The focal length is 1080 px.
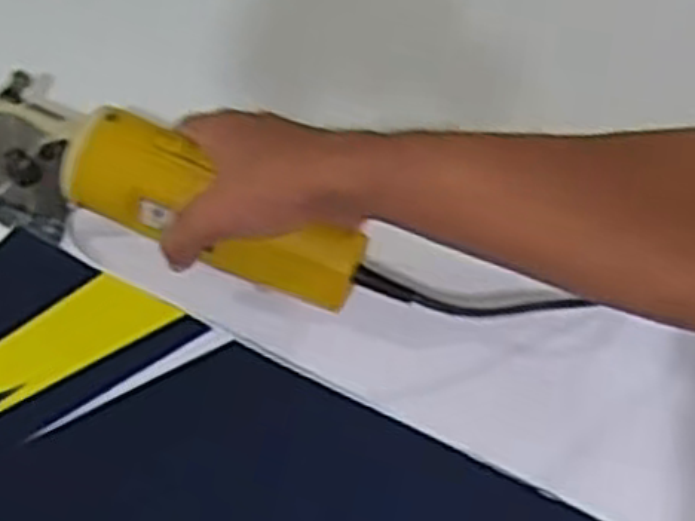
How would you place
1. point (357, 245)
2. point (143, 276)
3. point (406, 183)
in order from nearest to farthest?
point (406, 183) → point (357, 245) → point (143, 276)

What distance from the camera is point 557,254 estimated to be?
452 millimetres

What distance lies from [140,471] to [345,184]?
7.89 inches

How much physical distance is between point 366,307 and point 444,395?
0.231 feet

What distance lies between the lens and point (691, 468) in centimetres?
58.5

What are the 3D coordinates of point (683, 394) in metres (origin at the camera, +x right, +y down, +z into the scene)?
(0.186, 0.074, 0.605)

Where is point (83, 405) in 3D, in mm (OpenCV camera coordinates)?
(-145, 80, 590)

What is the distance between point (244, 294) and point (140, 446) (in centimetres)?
10.4

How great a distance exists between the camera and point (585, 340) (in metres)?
0.619

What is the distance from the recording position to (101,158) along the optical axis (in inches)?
23.14

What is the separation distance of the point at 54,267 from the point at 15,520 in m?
0.152

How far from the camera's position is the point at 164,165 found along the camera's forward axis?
1.910ft

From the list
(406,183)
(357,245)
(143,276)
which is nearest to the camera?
(406,183)

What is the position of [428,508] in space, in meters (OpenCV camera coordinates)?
(0.043, 0.133, 0.579)

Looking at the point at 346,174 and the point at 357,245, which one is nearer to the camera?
the point at 346,174

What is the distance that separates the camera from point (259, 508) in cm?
57.7

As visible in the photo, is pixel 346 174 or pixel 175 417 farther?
pixel 175 417

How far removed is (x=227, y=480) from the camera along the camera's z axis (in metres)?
0.579

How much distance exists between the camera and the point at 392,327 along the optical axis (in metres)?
0.630

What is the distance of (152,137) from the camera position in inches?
23.22

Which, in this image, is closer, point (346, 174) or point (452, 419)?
point (346, 174)

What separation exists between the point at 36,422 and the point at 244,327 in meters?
0.126
